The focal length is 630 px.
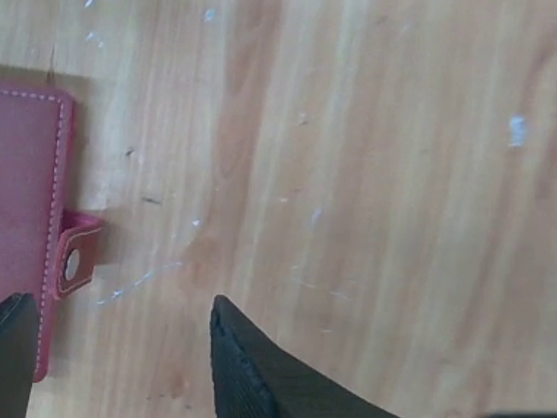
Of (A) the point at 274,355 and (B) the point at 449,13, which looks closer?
(A) the point at 274,355

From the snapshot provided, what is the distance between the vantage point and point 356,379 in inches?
9.21

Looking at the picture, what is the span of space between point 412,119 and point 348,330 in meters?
0.075

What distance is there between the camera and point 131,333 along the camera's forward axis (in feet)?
0.747

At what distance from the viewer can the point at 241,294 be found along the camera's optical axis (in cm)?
22.6

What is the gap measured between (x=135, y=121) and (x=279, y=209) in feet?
0.189

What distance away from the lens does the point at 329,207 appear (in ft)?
0.725

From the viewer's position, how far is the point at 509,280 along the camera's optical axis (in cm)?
22.8

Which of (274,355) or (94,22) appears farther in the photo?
(94,22)

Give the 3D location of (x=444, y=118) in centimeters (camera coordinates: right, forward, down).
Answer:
(5.1, 21.6, -2.9)

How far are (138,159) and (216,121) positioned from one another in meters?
0.030

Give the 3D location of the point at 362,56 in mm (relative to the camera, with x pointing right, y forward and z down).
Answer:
(25, 212, -48)

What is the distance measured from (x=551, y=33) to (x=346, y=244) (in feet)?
0.289

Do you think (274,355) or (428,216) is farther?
(428,216)

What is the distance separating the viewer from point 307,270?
0.739ft

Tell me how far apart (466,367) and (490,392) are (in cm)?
1.2

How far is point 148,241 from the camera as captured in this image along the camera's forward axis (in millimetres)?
221

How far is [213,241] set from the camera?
222 millimetres

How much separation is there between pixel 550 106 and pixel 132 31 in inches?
5.26

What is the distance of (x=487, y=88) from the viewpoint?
215 millimetres

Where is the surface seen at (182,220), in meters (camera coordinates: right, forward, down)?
(-0.034, 0.220, 0.004)
